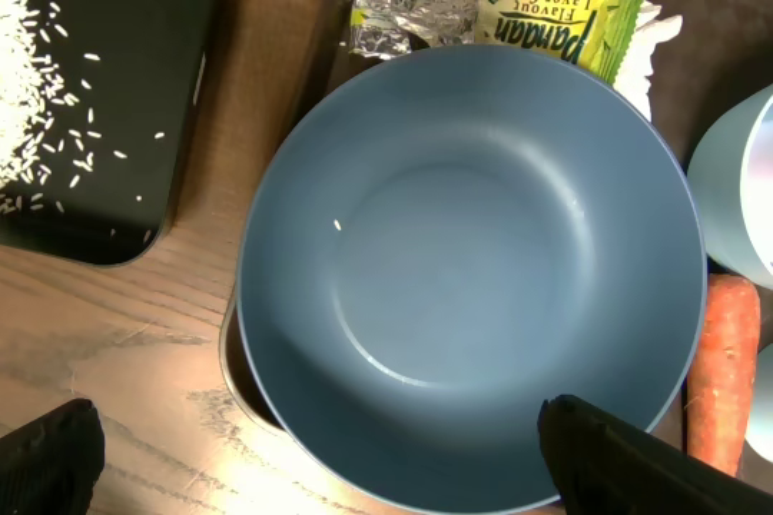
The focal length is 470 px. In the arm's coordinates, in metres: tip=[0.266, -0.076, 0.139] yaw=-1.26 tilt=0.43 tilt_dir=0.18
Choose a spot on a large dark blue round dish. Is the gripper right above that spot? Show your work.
Large dark blue round dish: pixel (473, 269)
Going straight down, the gripper lands at: (299, 318)
Offset right in the picture ≈ 0.090 m
Offset up in the picture ≈ 0.025 m
Picture right, in the arm's axes = (cos(yaw), sin(yaw)) = (cos(-1.26), sin(-1.26)) = (0.306, -0.952)
Picture up, in the arm's axes = (-sin(yaw), cos(yaw)) = (0.952, 0.306)
Move = offset right × picture right + offset up × picture up = 0.090 × (0.306, -0.952) + 0.025 × (0.952, 0.306) = (0.051, -0.078) m
Goal = tip + move = (0.266, -0.076) + (0.051, -0.078) = (0.317, -0.154) m
Distance to move = √(0.051² + (-0.078)²) = 0.093 m
Lined up (within 0.02 m)? 0.093 ≥ 0.02, so no
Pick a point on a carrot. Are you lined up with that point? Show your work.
Carrot: pixel (720, 378)
Going straight down, the gripper lands at: (299, 318)
Offset right in the picture ≈ 0.208 m
Offset up in the picture ≈ -0.027 m
Picture right, in the arm's axes = (cos(yaw), sin(yaw)) = (cos(-1.26), sin(-1.26)) = (0.306, -0.952)
Picture up, in the arm's axes = (-sin(yaw), cos(yaw)) = (0.952, 0.306)
Move = offset right × picture right + offset up × picture up = 0.208 × (0.306, -0.952) + (-0.027) × (0.952, 0.306) = (0.038, -0.206) m
Goal = tip + move = (0.266, -0.076) + (0.038, -0.206) = (0.304, -0.282) m
Distance to move = √(0.038² + (-0.206)²) = 0.209 m
Lined up (within 0.02 m)? 0.209 ≥ 0.02, so no
